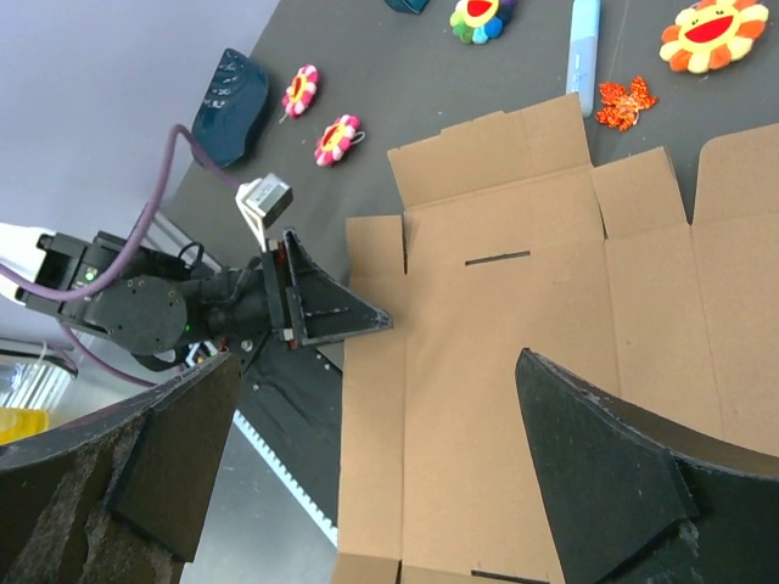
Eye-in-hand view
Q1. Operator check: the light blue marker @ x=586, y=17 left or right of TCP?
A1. Right

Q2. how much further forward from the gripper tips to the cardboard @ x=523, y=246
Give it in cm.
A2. ~21.9 centimeters

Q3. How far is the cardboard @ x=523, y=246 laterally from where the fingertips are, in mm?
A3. Right by 121 millimeters

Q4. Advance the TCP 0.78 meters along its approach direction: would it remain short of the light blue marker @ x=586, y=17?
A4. No

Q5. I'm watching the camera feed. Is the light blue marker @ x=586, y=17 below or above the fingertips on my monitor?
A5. Above

